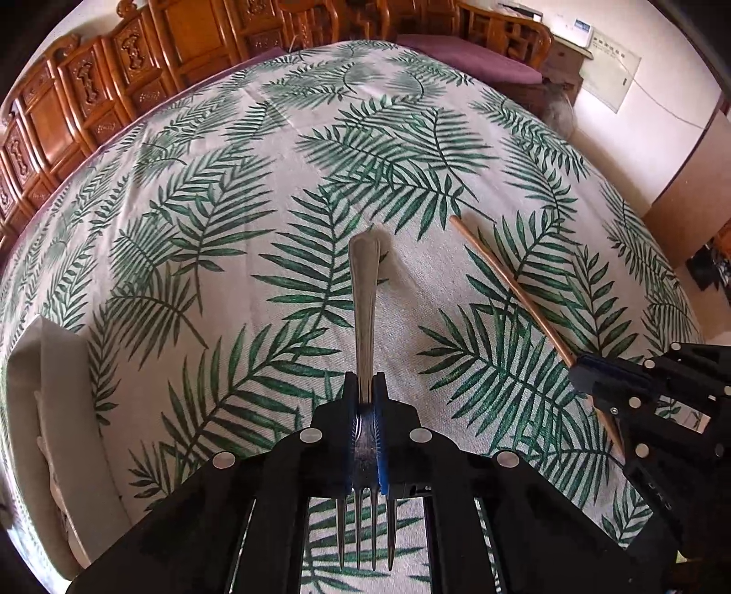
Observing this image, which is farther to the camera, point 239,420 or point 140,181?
point 140,181

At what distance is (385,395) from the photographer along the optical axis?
0.336ft

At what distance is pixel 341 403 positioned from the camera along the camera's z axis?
98mm

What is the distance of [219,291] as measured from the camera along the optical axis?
16.2cm

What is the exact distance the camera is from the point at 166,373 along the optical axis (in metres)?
0.14

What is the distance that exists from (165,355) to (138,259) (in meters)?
0.10

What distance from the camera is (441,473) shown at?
6.3 centimetres

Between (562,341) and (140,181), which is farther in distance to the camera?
(140,181)

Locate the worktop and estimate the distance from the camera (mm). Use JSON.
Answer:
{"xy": [229, 220], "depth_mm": 185}

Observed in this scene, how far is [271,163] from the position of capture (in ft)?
0.69

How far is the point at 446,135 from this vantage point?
0.726ft

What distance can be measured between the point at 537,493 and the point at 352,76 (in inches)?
17.52

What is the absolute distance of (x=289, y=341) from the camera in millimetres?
149

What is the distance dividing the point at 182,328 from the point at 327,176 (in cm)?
15.2

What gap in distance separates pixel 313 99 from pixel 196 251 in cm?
23.1

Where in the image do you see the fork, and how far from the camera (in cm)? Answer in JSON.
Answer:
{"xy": [366, 311], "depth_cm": 15.2}

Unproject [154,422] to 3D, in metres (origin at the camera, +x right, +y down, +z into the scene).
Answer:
(-0.132, 0.070, 0.129)

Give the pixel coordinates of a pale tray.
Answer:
(50,411)

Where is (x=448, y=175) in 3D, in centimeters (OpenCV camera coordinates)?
(6.6, -10.8, 19.8)

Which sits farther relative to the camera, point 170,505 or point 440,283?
point 440,283
